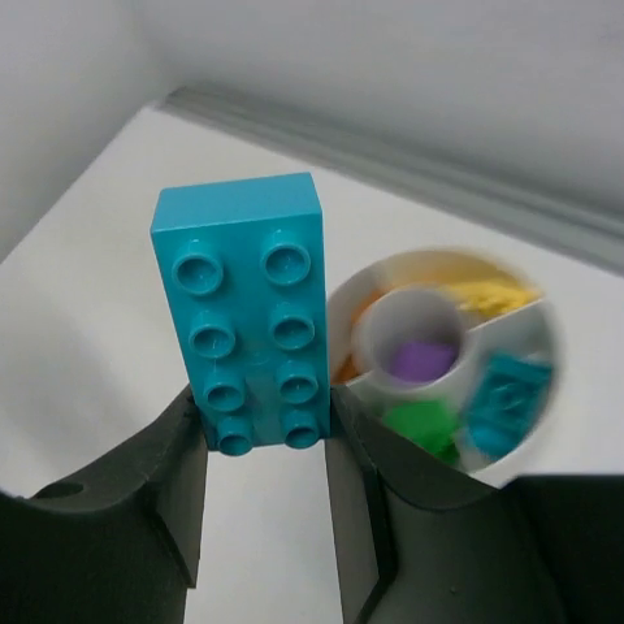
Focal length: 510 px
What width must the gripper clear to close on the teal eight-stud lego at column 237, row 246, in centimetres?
3 cm, roughly.
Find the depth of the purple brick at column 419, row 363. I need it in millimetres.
301 mm from the camera.
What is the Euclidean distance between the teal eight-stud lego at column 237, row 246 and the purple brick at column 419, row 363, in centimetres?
That's roughly 23 cm.
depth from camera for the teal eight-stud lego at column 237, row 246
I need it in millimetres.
95 mm or so.
